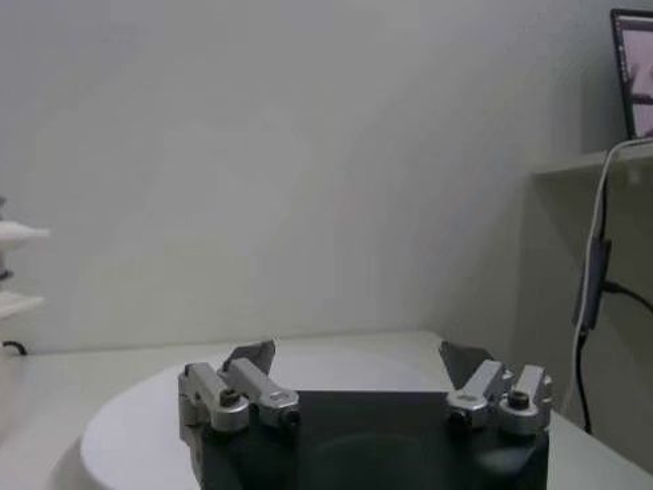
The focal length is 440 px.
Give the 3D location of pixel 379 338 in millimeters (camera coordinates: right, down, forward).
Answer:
(90, 158, 730)

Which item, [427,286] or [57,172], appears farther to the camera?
[427,286]

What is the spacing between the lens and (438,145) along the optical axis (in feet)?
2.493

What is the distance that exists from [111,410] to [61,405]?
134 millimetres

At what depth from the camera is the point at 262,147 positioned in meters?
0.703

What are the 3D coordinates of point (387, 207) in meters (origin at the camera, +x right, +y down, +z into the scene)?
(0.106, -0.065, 0.752)

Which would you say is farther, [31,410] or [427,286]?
[427,286]

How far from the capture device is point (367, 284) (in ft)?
2.485

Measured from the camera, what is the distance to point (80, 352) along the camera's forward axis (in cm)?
67.5

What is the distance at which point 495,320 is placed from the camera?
2.663 feet

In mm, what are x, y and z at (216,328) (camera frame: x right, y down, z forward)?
(-180, 136, 715)

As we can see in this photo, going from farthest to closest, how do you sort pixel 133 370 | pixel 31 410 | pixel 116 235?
pixel 116 235 → pixel 133 370 → pixel 31 410

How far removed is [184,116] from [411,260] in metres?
0.443

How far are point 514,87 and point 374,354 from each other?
1.775ft

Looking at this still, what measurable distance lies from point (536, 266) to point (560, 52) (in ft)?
1.313

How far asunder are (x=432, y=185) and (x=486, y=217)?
121 millimetres

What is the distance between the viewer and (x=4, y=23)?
24.62 inches

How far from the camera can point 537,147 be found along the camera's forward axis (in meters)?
0.798

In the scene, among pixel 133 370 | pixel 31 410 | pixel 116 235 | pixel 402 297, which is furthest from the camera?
pixel 402 297

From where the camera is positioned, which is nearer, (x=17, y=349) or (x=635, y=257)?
(x=17, y=349)

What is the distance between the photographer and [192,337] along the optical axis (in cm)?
70.9

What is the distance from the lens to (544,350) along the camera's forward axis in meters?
0.837

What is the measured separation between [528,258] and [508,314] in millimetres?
113
